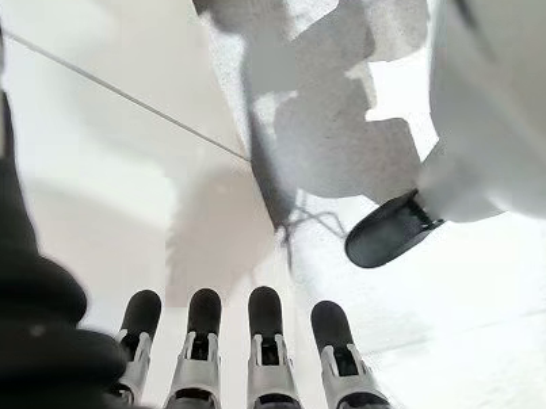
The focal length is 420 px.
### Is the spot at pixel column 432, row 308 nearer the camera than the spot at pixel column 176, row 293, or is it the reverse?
spot at pixel column 176, row 293

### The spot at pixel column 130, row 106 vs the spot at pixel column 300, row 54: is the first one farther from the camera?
Nope.

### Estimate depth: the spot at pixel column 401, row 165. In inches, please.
23

